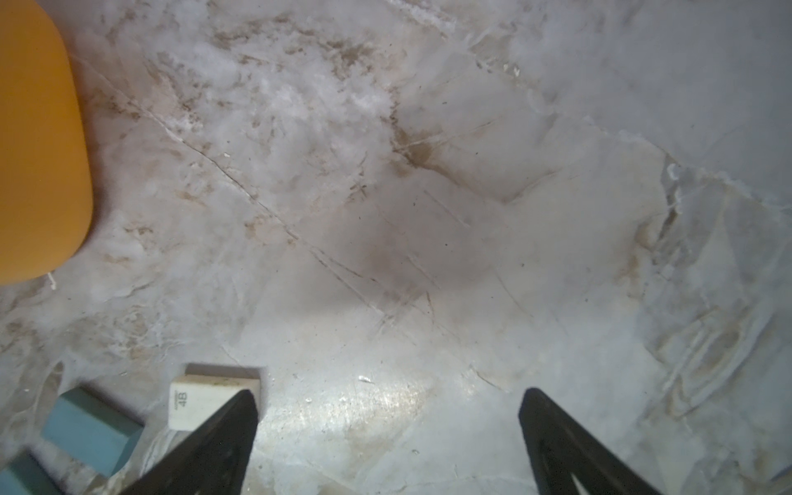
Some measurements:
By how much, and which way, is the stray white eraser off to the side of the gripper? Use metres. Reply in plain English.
0.099 meters left to line up with the stray white eraser.
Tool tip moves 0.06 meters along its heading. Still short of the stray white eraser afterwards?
Nope
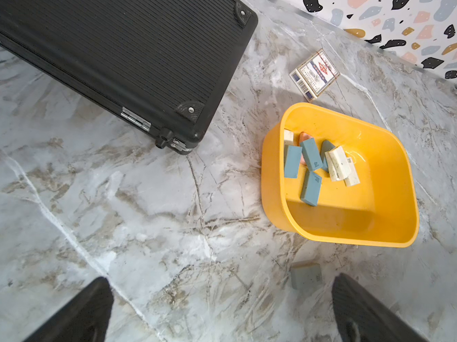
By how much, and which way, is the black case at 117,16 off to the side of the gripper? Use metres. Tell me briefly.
0.108 meters left to line up with the black case.
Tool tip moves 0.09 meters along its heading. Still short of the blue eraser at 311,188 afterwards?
Yep
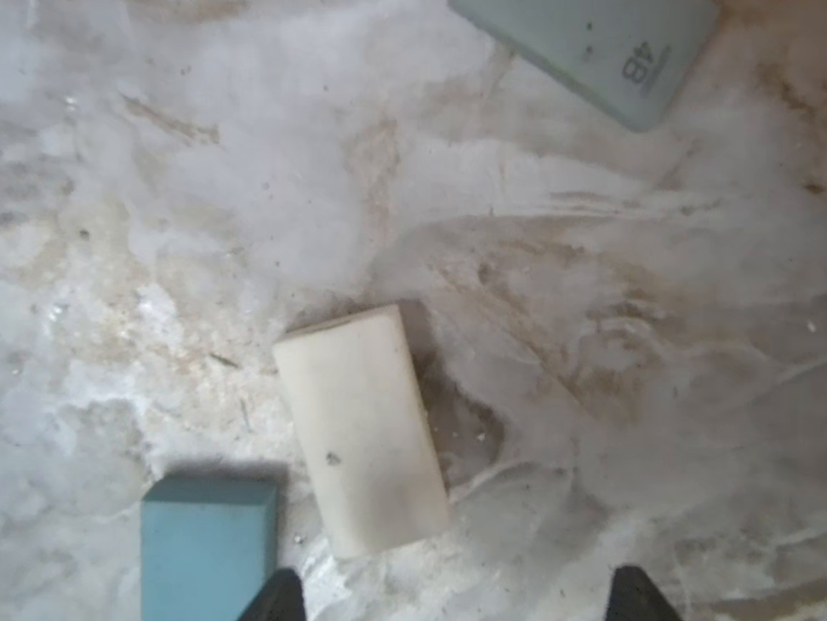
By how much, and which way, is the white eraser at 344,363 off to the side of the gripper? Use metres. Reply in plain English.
0.023 meters left to line up with the white eraser at 344,363.
